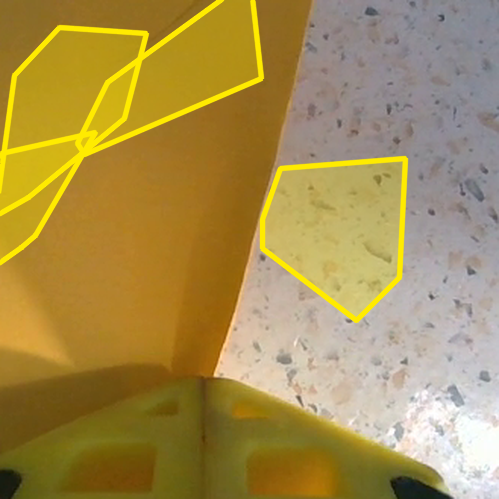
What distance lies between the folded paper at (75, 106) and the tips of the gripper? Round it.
Around 2 in
